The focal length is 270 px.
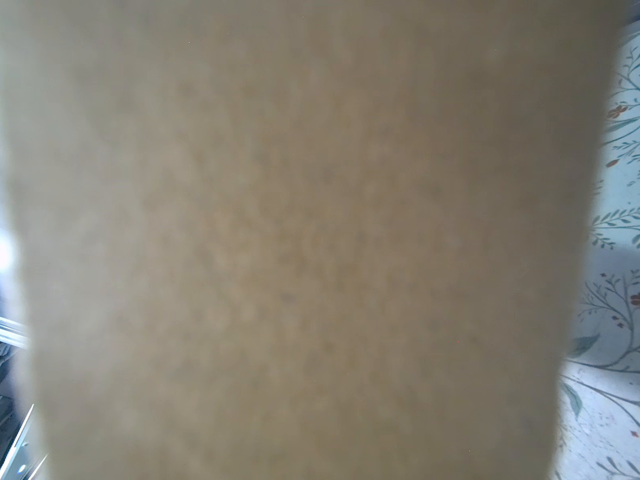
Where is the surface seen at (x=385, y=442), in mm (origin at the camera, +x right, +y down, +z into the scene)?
(15, 44, 64)

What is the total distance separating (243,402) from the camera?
7.9 cm

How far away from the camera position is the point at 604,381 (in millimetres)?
238

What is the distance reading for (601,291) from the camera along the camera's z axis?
0.264 meters

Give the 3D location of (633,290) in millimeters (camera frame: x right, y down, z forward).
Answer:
(277, 41, 246)

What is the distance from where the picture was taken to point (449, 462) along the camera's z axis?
6.3cm

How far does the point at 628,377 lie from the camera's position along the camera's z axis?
0.228m

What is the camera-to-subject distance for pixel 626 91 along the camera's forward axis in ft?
1.047

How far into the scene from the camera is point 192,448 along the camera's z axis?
0.063m

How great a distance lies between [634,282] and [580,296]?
39 mm

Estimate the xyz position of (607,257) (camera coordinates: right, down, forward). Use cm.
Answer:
(28.2, 1.5, 27.2)

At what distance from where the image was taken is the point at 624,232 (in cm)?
26.8

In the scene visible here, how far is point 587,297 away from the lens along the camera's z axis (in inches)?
10.68

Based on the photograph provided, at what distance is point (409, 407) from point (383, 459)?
0.48 inches

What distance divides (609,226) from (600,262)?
38 millimetres
